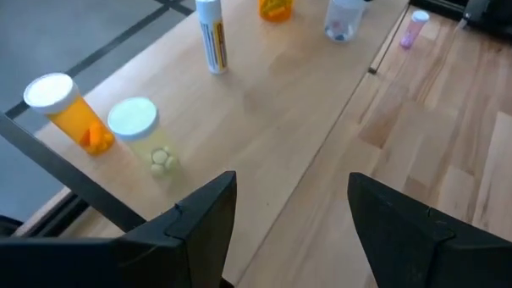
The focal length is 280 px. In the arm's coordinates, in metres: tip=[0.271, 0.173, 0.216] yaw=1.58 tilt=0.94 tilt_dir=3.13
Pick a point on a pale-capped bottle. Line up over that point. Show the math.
Pale-capped bottle: pixel (139, 131)
Going straight down, the gripper lands at: (277, 273)
Error right in the picture ~ -0.083 m
Error up in the picture ~ 0.041 m
Picture right, in the arm's axes = (cos(yaw), sin(yaw)) = (cos(1.58), sin(1.58)) = (-0.009, 1.000)
Picture up, in the arm's axes = (-sin(yaw), cos(yaw)) = (-1.000, -0.009)
Move = error right * picture right + error up * picture up = -0.083 * (-0.009, 1.000) + 0.041 * (-1.000, -0.009) = (-0.040, -0.083) m
Goal = tip + move = (0.271, 0.173) + (-0.040, -0.083) = (0.231, 0.090) m
Length of the move = sqrt((-0.040)**2 + (-0.083)**2) = 0.092 m
Lined up to begin with (within 0.02 m)? 0.092 >= 0.02, so no
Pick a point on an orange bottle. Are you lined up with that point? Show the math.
Orange bottle: pixel (73, 114)
Going straight down, the gripper lands at: (277, 273)
Error right in the picture ~ -0.134 m
Error up in the picture ~ 0.063 m
Picture right, in the arm's axes = (cos(yaw), sin(yaw)) = (cos(1.58), sin(1.58)) = (-0.009, 1.000)
Picture up, in the arm's axes = (-sin(yaw), cos(yaw)) = (-1.000, -0.009)
Move = error right * picture right + error up * picture up = -0.134 * (-0.009, 1.000) + 0.063 * (-1.000, -0.009) = (-0.062, -0.135) m
Goal = tip + move = (0.271, 0.173) + (-0.062, -0.135) = (0.209, 0.038) m
Length of the move = sqrt((-0.062)**2 + (-0.135)**2) = 0.149 m
Lined up (within 0.02 m)? 0.149 >= 0.02, so no
